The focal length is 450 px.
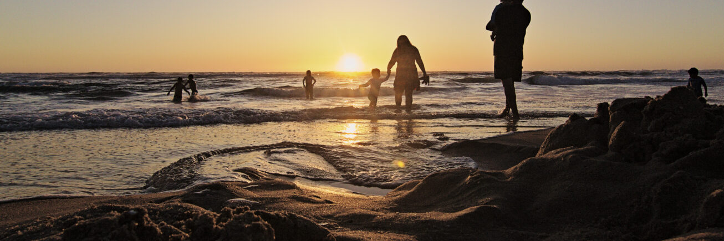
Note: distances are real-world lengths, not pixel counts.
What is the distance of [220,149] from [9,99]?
47.1ft

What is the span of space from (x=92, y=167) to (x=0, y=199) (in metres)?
0.99

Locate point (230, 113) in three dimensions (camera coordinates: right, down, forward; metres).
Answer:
(-2.44, -0.12, 8.49)

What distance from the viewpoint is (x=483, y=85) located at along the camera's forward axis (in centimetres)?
2625

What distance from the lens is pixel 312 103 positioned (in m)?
13.9

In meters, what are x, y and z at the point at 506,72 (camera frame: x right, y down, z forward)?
(2.11, -0.69, 6.56)

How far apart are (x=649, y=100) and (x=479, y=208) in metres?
1.42

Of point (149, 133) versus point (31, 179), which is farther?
point (149, 133)

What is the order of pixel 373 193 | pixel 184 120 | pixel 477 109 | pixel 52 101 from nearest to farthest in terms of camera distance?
pixel 373 193 → pixel 184 120 → pixel 477 109 → pixel 52 101

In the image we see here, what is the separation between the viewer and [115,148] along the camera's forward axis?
4878 millimetres

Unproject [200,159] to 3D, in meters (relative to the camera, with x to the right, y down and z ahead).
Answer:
(-1.45, 0.35, 4.12)

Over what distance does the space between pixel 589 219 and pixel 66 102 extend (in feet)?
50.1

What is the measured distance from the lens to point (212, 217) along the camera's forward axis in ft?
4.24

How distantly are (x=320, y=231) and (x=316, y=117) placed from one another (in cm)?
670

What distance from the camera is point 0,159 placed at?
13.9 feet

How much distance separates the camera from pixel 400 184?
3191mm

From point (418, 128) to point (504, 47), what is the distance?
1743 millimetres

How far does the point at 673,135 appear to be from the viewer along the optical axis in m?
2.19

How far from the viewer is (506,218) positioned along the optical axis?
76.1 inches

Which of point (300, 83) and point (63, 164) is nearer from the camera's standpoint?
point (63, 164)

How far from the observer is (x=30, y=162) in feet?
13.4

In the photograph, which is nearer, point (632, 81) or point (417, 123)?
point (417, 123)

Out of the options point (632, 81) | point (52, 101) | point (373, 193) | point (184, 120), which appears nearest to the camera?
point (373, 193)
